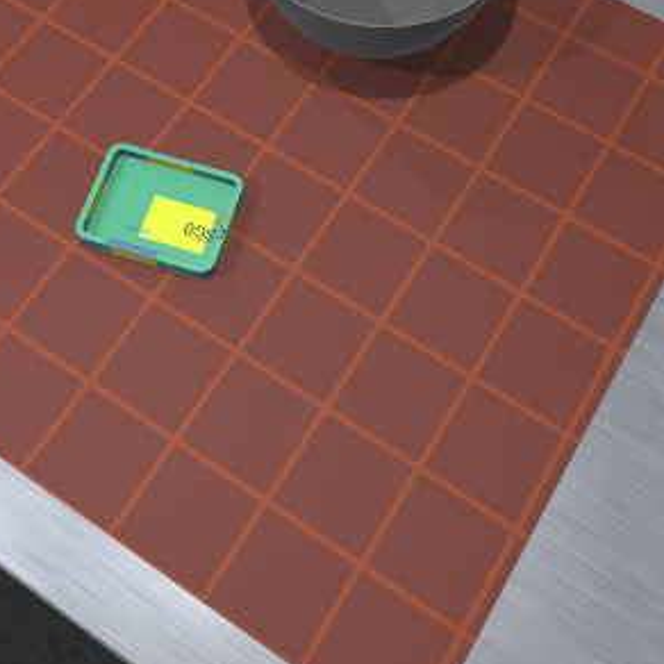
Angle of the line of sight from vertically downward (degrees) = 18
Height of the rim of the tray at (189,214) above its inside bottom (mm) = 8
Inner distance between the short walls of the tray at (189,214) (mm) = 74
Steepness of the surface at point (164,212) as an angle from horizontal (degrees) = 0
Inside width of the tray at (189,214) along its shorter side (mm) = 56
